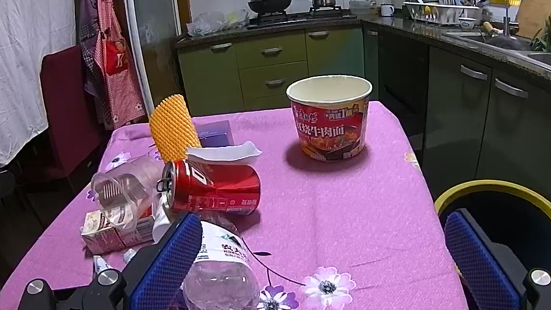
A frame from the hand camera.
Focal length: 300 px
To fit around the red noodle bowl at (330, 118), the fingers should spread 11 cm.
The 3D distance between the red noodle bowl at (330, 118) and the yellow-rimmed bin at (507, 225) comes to 36 cm.
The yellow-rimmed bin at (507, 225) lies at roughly 43 cm from the camera.
